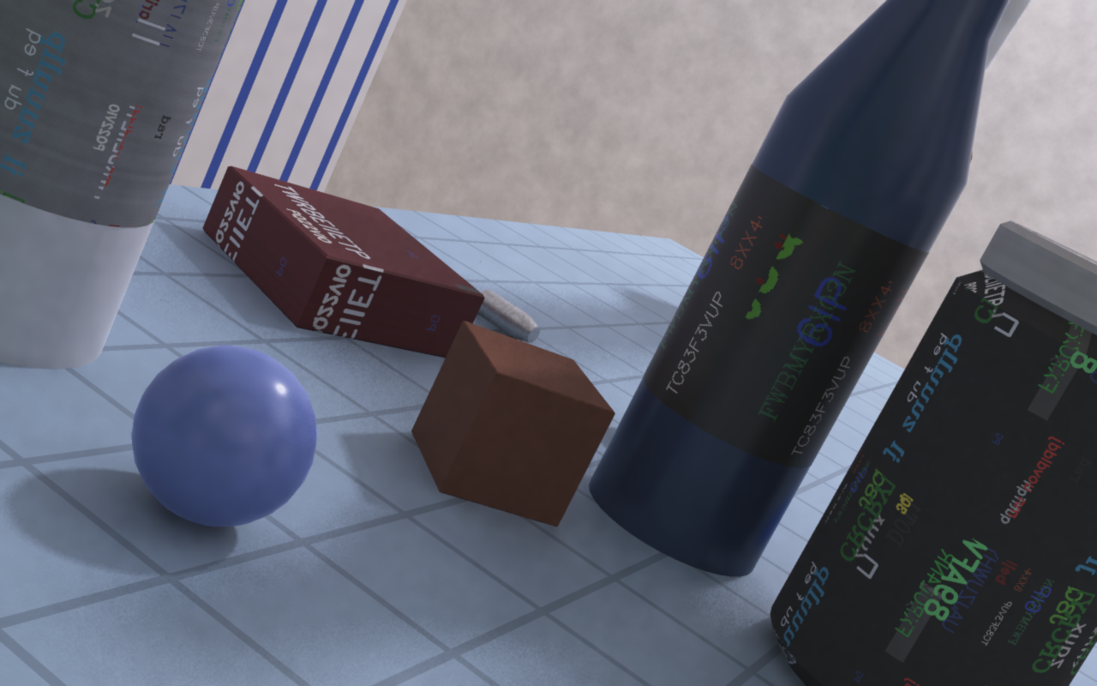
the plug at (508, 317) distance from viewpoint - 573 mm.
z offset the box at (339, 265) from the ball at (224, 436) - 173 mm.
3D distance between the block at (510, 425) and the ball at (224, 436) - 113 mm.
depth order point (366, 386) vs point (1058, 308) - farther - Point (366, 386).
